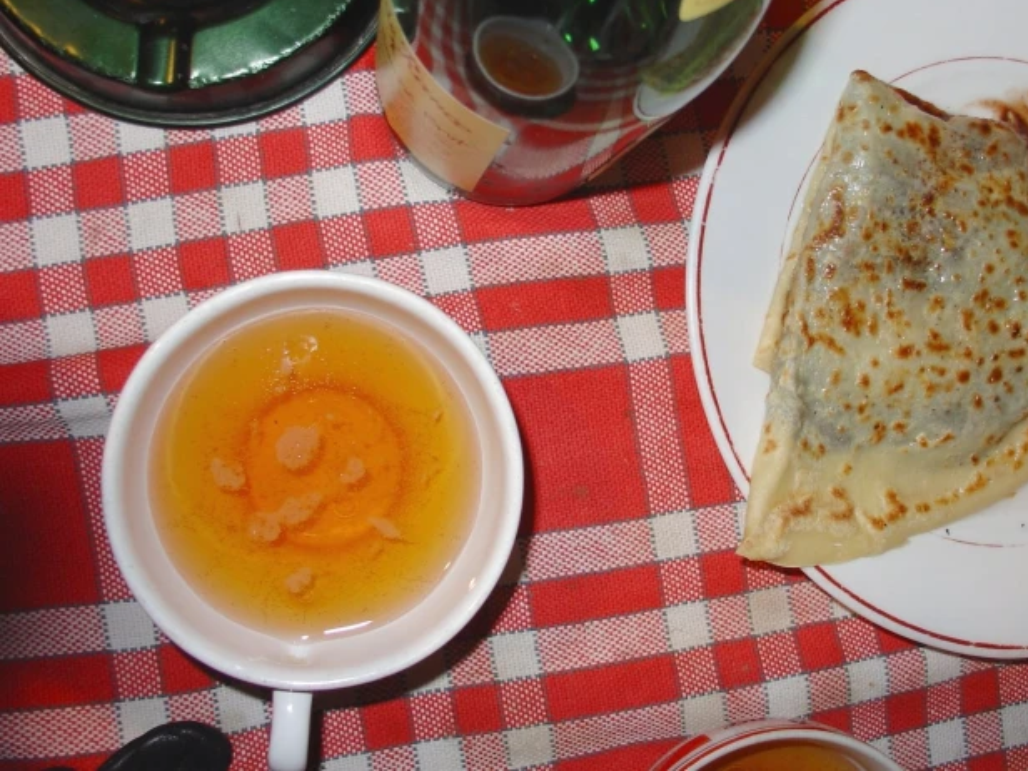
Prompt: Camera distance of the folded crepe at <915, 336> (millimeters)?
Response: 500 millimeters.

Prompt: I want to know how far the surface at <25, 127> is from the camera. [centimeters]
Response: 48.6 centimeters.

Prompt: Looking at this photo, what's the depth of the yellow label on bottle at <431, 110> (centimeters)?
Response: 43.9 centimeters.

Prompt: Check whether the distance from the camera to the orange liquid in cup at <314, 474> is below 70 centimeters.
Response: Yes.

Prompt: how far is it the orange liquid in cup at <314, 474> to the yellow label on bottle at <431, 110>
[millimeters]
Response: 107 millimeters.

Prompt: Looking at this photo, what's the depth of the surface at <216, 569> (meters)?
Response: 0.445 meters.

